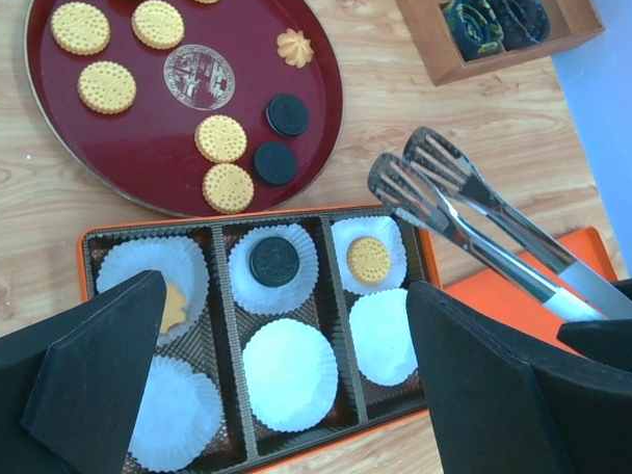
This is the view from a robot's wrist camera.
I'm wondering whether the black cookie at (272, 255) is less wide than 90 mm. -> yes
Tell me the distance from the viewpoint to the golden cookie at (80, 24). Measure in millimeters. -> 393 mm.
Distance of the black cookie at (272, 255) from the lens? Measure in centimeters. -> About 41.7 cm.
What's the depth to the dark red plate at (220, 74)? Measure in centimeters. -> Close to 45.1 cm.
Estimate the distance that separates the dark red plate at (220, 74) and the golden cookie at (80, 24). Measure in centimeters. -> About 13.2 cm, straight-line.
